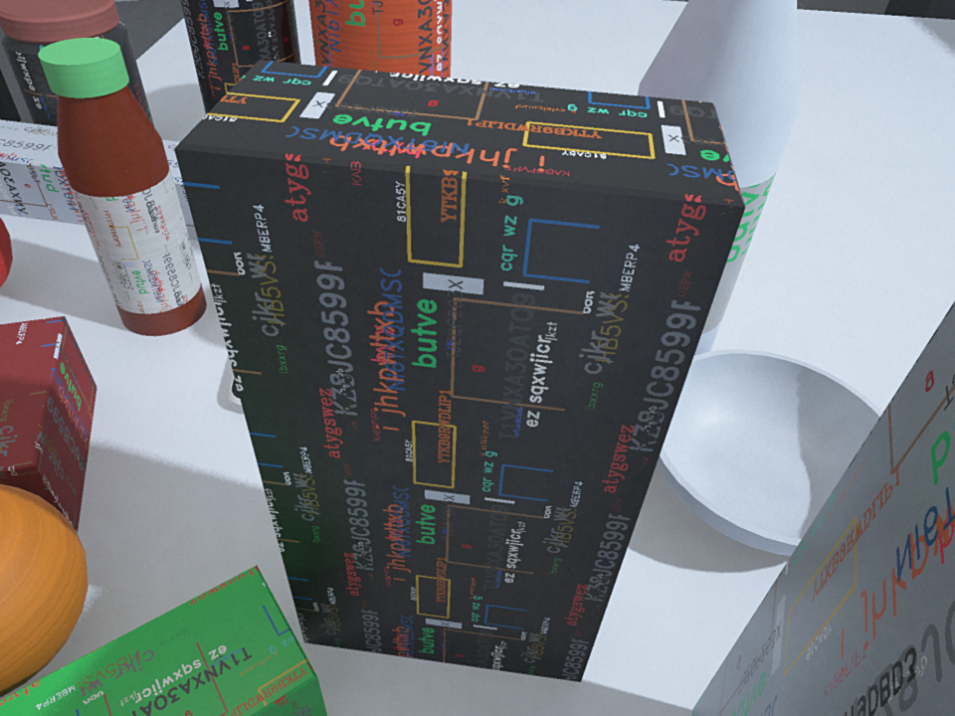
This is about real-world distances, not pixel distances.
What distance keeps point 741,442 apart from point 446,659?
0.166 metres

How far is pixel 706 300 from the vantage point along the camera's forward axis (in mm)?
129

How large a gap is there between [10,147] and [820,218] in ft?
1.683

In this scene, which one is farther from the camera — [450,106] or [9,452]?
[9,452]

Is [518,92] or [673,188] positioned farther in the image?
[518,92]

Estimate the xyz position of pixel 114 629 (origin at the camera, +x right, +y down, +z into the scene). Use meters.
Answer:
(-0.127, 0.096, 0.248)

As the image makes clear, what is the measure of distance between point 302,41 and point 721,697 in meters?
0.664

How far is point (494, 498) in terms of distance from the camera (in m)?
0.177

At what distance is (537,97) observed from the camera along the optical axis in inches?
5.59

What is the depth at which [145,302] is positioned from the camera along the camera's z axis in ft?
1.134

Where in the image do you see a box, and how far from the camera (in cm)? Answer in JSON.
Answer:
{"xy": [457, 340], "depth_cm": 14.3}

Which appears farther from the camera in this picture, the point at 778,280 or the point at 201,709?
the point at 778,280

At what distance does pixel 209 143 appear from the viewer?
0.398 ft

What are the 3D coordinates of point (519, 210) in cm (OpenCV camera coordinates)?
(0.7, -2.5, 12.1)

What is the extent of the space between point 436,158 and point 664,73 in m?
0.171

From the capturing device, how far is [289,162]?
0.120m

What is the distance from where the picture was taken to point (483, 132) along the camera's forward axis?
12.9 centimetres

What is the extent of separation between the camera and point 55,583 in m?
0.215

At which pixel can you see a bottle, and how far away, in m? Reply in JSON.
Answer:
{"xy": [123, 188], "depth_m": 0.306}
